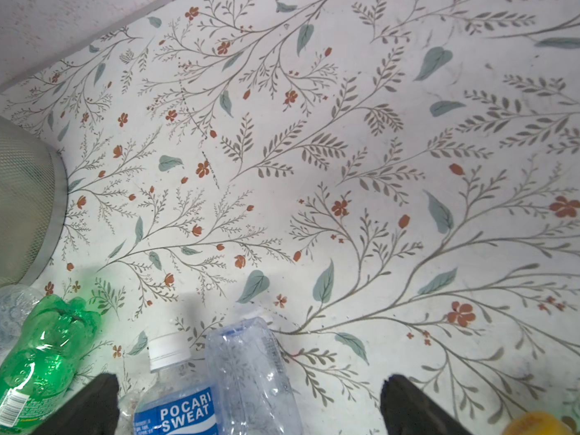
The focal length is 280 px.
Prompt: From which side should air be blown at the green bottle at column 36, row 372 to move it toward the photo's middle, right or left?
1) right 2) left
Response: 2

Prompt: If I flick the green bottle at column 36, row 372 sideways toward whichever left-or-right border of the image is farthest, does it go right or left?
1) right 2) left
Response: 1

